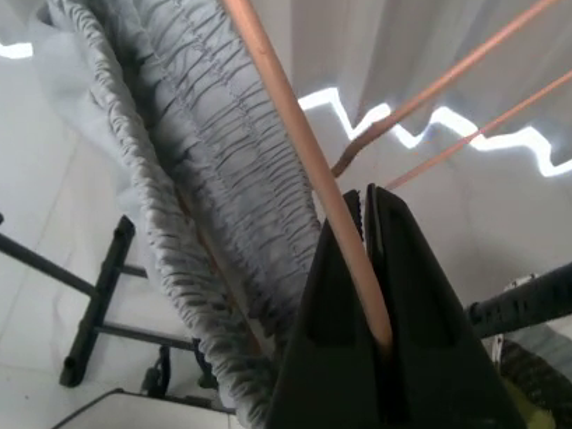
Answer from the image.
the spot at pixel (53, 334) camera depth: 1.055 meters
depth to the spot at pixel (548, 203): 1.189 meters
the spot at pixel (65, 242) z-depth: 1.168 meters
